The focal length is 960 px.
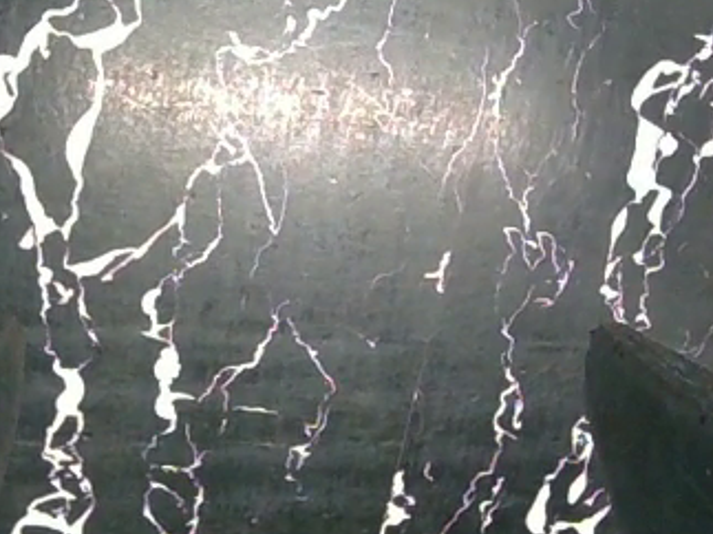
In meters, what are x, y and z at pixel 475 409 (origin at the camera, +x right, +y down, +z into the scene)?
(0.045, 0.055, 0.374)

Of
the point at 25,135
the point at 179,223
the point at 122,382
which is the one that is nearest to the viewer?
the point at 25,135

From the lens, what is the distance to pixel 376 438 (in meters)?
0.37

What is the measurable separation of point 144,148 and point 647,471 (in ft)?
0.68

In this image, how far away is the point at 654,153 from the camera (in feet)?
1.12

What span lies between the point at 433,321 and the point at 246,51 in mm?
122

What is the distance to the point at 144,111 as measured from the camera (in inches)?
11.36

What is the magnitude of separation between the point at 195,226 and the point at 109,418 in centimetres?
7.9

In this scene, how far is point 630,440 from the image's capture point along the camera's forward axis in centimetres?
13.3

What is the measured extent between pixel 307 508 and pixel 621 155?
178 mm

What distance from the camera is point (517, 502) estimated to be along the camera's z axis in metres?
0.40

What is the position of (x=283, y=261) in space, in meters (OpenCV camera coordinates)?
(-0.025, -0.002, 0.324)

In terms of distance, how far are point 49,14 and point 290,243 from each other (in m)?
0.11

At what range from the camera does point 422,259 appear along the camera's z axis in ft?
1.11

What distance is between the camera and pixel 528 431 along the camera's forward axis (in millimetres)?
386

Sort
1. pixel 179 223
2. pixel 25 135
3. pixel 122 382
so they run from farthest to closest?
pixel 122 382
pixel 179 223
pixel 25 135

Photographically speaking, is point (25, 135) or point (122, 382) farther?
point (122, 382)

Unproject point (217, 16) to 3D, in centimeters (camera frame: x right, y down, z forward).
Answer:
(-4.2, -7.5, 28.1)

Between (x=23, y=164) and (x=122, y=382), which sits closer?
(x=23, y=164)

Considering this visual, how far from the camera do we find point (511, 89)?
317 mm

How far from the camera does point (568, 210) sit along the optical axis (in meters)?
0.34
